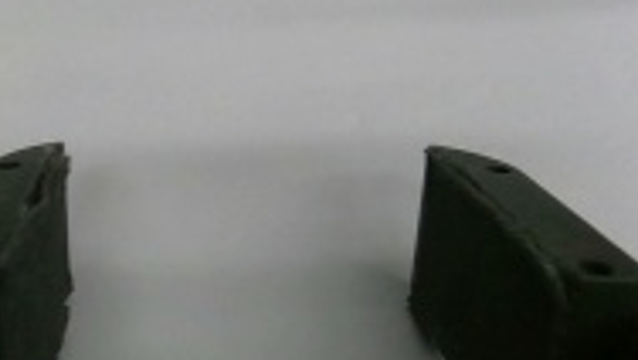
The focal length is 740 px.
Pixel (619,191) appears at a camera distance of 13.6 cm.
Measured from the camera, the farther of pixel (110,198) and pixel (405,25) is pixel (405,25).
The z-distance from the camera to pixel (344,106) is 13.5 cm.
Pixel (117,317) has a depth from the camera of 11.3 cm.
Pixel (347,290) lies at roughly 12.0 cm from the camera.
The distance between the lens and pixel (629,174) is 13.8 cm.
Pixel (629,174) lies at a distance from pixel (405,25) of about 4.7 cm.
